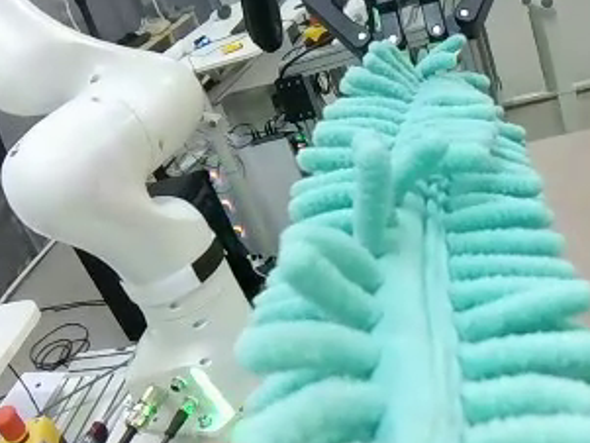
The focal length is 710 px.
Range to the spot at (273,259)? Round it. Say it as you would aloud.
Two hundred fifty-seven centimetres.

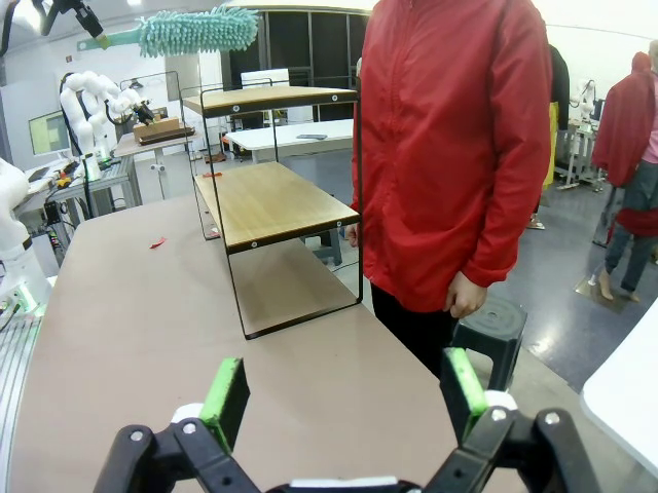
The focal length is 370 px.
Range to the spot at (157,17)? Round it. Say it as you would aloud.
Sixty-one centimetres.

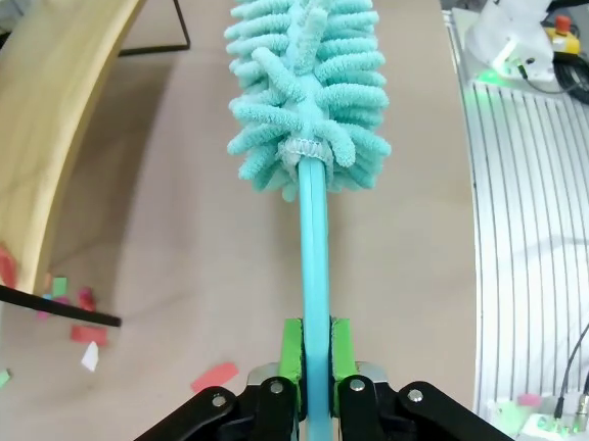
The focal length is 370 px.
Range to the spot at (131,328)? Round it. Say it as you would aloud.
Thirty-seven centimetres.

